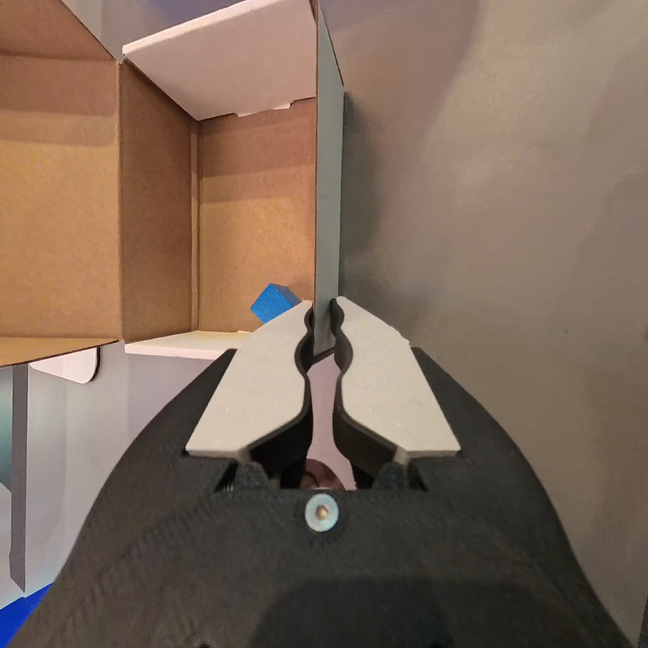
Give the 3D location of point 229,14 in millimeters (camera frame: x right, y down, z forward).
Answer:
(-41, -135, 118)

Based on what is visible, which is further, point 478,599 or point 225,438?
point 225,438

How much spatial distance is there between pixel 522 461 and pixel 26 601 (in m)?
0.42

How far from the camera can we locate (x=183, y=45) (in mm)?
132

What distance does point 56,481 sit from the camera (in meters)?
0.33

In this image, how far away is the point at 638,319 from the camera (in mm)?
108

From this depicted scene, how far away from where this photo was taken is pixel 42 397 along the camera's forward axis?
340 millimetres

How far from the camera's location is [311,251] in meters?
0.17

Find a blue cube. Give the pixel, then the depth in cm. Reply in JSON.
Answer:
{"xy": [271, 302], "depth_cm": 15.4}

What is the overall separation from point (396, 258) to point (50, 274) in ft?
0.60

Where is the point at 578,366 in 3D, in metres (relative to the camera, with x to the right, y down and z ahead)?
(0.109, 0.018, 0.117)

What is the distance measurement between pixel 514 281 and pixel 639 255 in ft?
0.14

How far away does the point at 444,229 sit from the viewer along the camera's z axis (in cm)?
13.8

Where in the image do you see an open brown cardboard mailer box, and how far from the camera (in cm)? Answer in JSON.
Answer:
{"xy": [158, 210], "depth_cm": 16.4}

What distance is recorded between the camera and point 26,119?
0.14 metres

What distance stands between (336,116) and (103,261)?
0.476 ft

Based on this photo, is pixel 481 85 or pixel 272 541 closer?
pixel 272 541

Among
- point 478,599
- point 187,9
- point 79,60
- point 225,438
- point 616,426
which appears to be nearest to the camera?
point 478,599

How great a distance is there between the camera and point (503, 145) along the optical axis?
0.13 meters
